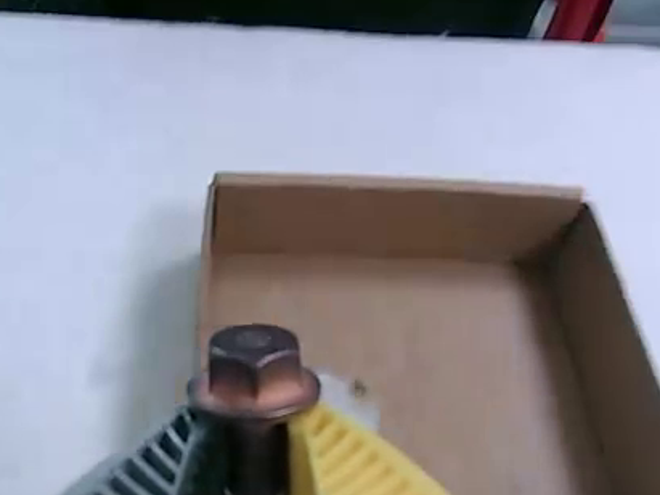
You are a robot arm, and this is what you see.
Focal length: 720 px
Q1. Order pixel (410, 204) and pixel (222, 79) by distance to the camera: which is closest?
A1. Pixel (410, 204).

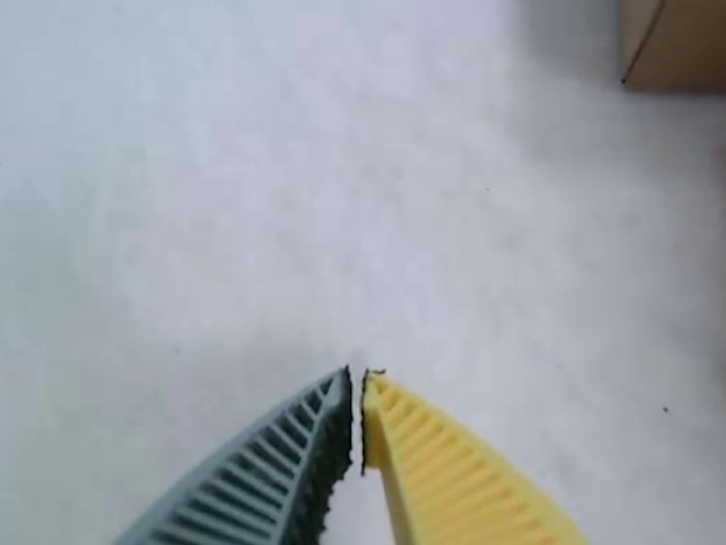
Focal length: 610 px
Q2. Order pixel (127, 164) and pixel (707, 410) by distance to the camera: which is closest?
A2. Pixel (707, 410).

